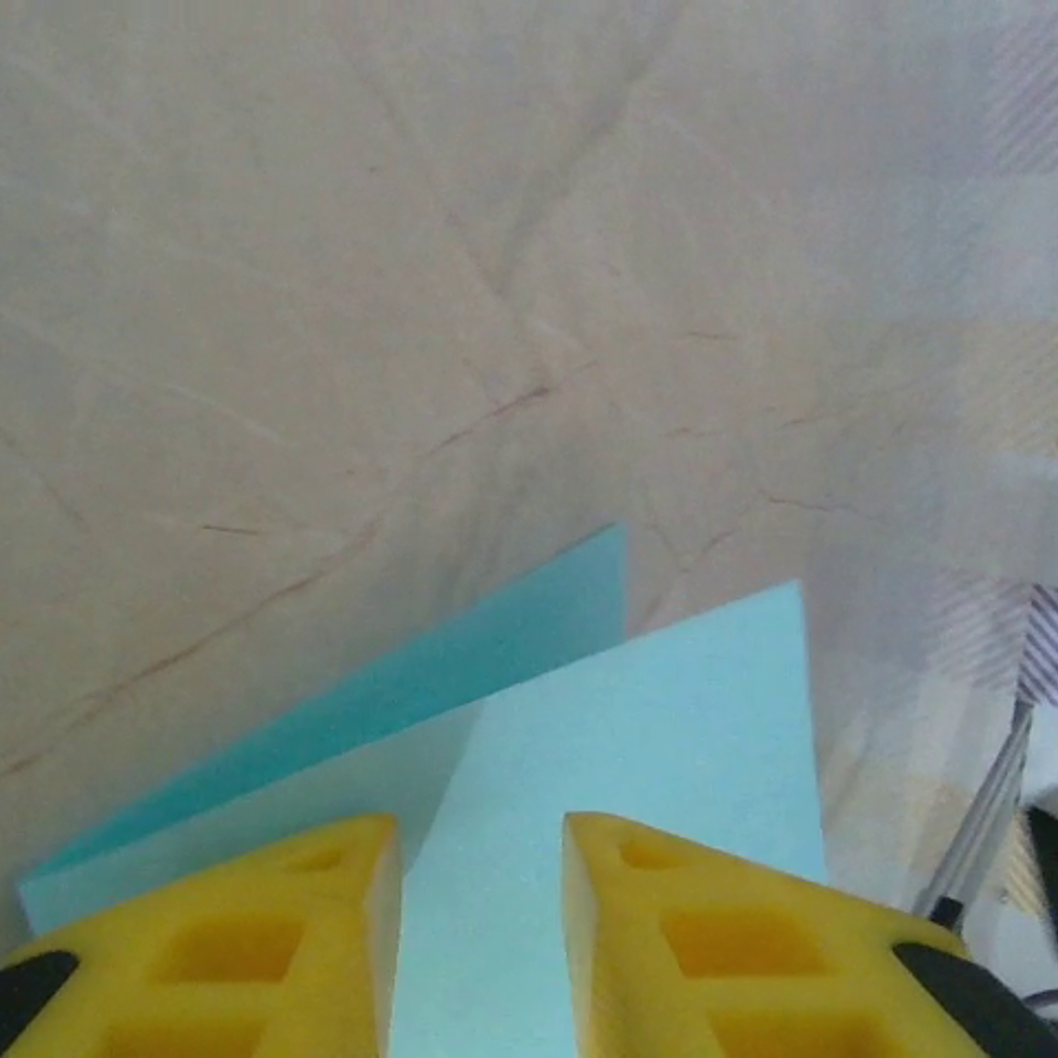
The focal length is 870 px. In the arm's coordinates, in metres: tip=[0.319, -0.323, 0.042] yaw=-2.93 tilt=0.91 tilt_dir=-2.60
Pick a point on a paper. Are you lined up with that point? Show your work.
Paper: pixel (677, 728)
Where the gripper would land if lowered straight down: (362, 806)
Error right in the picture ≈ 0.061 m
Error up in the picture ≈ -0.009 m (measured parallel to the ground, though from here the point appears above the landing spot)
Picture right, in the arm's axes = (cos(yaw), sin(yaw)) = (cos(-2.93), sin(-2.93)) = (-0.978, -0.210)
Picture up, in the arm's axes = (-sin(yaw), cos(yaw)) = (0.210, -0.978)
Move = error right · picture right + error up · picture up = 0.061 · (-0.978, -0.210) + (-0.009) · (0.210, -0.978) = (-0.062, -0.004) m
Target = tip + move = (0.319, -0.323) + (-0.062, -0.004) = (0.257, -0.327) m
Length of the move = √((-0.062)² + (-0.004)²) = 0.062 m
Lined up (within 0.02 m)? 0.062 ≥ 0.02, so no
